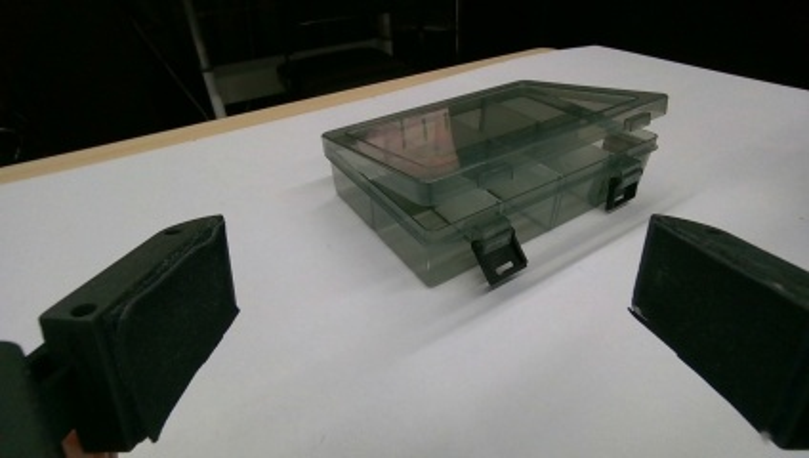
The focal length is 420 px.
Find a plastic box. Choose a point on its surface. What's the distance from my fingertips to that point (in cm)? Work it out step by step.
Where the fingertips would meet: at (441, 236), depth ≈ 11.2 cm
Plastic box: at (464, 172), depth ≈ 20.1 cm
Forward = object depth − fingertip depth = 20.1 − 11.2 = 8.9 cm
Right of the fingertips ≈ 1.9 cm
Down from the fingertips ≈ -2.9 cm
Distance = √(forward² + right² + down²) = √(8.9² + 1.9² + (-2.9)²) = 9.6 cm
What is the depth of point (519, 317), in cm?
21.4
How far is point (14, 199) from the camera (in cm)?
32.5
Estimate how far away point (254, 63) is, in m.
1.552
